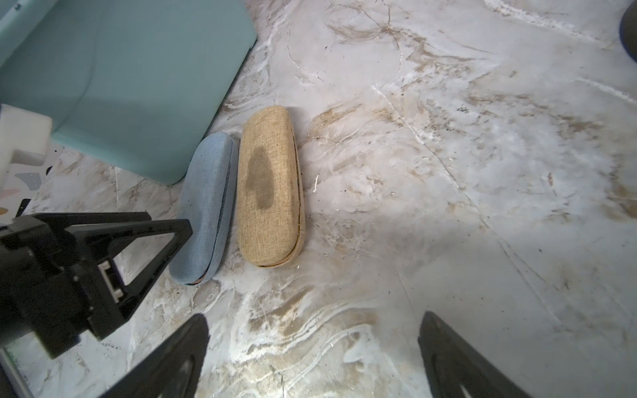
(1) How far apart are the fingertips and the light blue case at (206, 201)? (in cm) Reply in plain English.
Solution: Measured from the fingertips, the light blue case at (206, 201) is 17.4 centimetres away.
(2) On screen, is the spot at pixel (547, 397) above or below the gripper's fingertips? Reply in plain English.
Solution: In the photo, the spot at pixel (547, 397) is below the gripper's fingertips.
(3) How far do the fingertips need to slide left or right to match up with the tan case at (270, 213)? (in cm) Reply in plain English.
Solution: The lateral offset of the tan case at (270, 213) from the gripper fingertips is 3.8 centimetres to the left.
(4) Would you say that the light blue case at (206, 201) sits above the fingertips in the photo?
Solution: Yes.
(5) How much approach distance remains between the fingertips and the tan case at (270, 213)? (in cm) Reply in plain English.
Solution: The fingertips would come level with the tan case at (270, 213) after a forward move of 10.4 centimetres.
